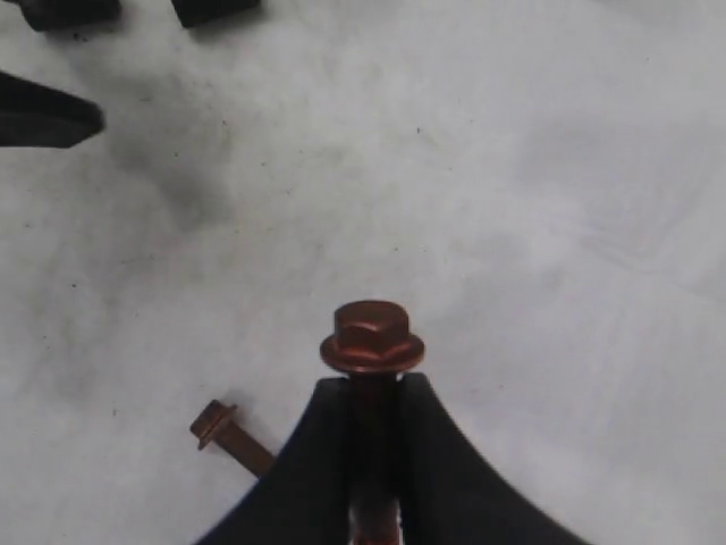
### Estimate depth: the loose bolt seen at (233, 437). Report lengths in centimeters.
about 21.5 centimeters

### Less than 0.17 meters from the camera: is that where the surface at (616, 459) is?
nope

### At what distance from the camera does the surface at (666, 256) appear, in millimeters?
about 222 millimeters

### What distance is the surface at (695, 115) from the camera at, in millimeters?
about 226 millimeters

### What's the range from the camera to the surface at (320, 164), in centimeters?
about 22.4 centimeters

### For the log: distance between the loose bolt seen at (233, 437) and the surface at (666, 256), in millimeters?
about 185 millimeters

